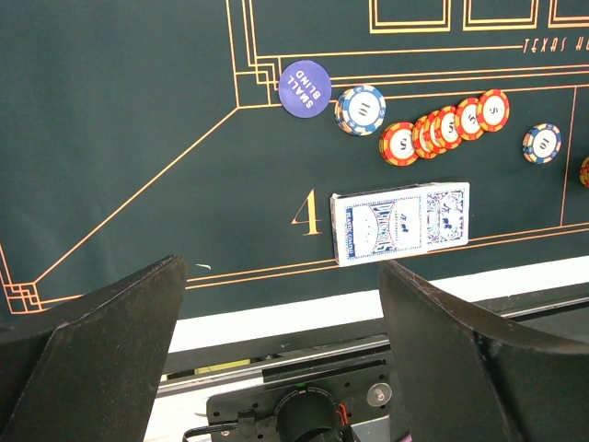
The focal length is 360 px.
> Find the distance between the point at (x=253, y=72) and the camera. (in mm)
roughly 309 mm
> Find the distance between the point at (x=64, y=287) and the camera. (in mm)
roughly 320 mm
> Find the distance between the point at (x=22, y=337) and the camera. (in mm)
roughly 66 mm
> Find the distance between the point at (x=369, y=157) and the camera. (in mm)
roughly 345 mm
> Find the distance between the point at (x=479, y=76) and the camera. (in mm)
roughly 348 mm
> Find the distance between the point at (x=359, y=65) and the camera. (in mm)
roughly 324 mm
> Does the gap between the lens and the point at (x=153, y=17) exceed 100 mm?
yes
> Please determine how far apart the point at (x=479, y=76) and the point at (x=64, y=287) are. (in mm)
roughly 435 mm
